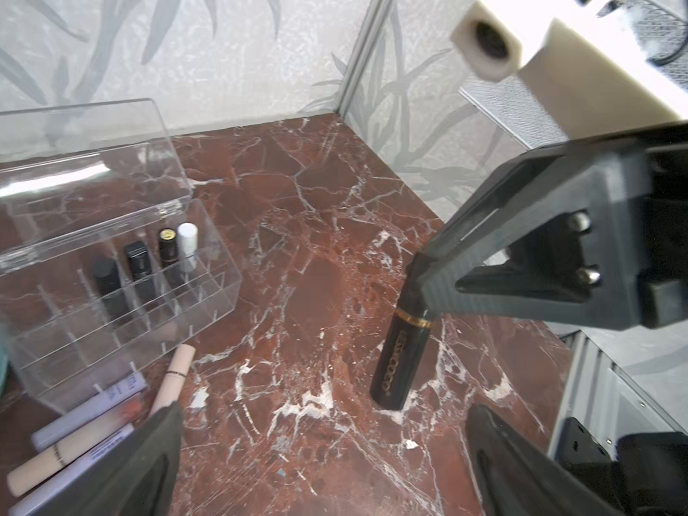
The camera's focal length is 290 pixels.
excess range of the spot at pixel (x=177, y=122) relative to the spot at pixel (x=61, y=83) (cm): 15
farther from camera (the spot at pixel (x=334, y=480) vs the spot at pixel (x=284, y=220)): spot at pixel (x=284, y=220)
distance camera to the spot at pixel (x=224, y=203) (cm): 44
